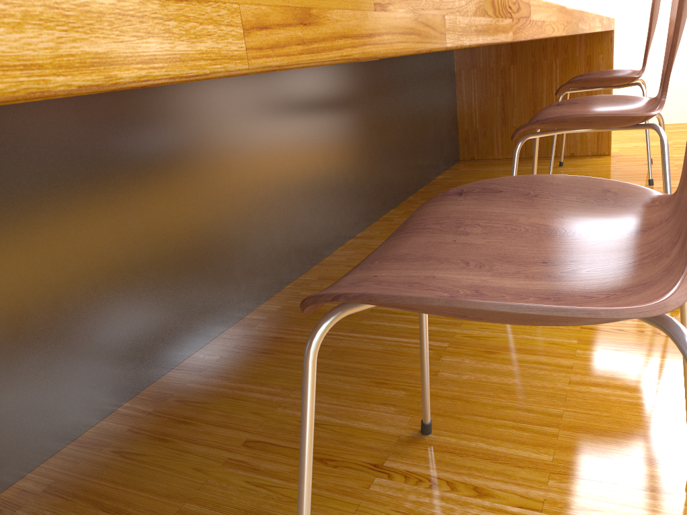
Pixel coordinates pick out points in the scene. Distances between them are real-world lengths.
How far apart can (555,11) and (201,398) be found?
882mm

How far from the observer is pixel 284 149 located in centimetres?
158

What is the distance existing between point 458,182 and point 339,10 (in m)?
2.43

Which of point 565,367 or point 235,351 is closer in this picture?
point 565,367

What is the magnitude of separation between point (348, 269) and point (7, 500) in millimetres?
1009

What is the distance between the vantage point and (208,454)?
933 mm

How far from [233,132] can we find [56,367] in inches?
25.8

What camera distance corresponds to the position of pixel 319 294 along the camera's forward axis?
1.51 ft

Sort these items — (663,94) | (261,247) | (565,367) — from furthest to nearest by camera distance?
(261,247) > (663,94) > (565,367)

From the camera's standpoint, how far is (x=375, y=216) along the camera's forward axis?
2.15 metres

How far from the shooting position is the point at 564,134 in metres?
2.62

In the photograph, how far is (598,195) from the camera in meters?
0.66

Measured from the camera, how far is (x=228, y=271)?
1384mm

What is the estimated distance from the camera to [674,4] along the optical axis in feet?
4.42

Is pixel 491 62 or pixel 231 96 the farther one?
pixel 491 62

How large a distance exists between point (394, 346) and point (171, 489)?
1.71 feet

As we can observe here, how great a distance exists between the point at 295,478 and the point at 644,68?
6.69 ft

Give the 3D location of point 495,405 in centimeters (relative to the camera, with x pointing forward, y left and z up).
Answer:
(97, -25, -24)

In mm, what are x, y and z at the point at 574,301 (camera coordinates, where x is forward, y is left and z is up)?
(437, -170, -32)

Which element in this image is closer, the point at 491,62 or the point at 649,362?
the point at 649,362

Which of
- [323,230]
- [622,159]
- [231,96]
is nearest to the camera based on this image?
[231,96]

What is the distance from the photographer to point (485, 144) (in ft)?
9.99

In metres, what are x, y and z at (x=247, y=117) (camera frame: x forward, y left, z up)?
(1.43, 0.23, 0.34)
